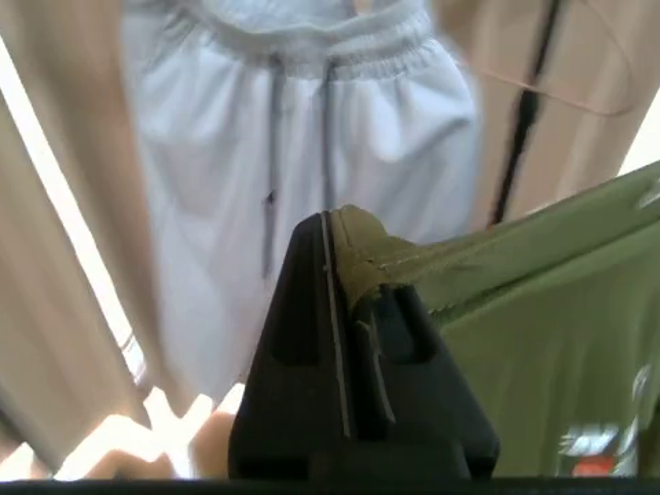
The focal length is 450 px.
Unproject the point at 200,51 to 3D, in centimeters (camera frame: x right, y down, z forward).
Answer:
(-12.4, -18.6, 41.6)

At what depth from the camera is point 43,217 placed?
0.689 m

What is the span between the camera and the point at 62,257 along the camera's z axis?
738 millimetres

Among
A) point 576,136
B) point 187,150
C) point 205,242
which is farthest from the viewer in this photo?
point 576,136

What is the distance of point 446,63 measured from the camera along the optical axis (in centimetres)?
31.7

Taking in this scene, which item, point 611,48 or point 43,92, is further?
point 611,48

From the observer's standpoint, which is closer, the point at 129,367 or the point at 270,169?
the point at 270,169

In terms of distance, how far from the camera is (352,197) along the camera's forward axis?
0.407m

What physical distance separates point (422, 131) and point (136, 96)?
0.332 m

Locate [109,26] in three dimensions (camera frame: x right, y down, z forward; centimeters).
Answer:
(-30.6, -30.6, 59.8)

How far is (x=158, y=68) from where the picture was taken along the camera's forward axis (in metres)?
0.457

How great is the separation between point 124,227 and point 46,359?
1.210ft

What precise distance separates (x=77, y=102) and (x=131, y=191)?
162 mm

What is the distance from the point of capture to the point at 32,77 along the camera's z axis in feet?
1.851

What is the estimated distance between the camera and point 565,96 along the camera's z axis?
1076mm

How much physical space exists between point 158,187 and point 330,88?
31.4 cm

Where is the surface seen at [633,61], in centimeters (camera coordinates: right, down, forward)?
(71.2, -44.0, 110.0)

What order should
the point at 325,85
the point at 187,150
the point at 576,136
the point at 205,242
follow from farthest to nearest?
the point at 576,136
the point at 205,242
the point at 187,150
the point at 325,85

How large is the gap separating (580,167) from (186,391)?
46.44 inches

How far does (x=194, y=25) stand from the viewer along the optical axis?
40.9cm

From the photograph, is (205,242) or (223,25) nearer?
(223,25)

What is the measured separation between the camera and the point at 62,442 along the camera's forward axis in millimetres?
985

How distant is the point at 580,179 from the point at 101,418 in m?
1.408
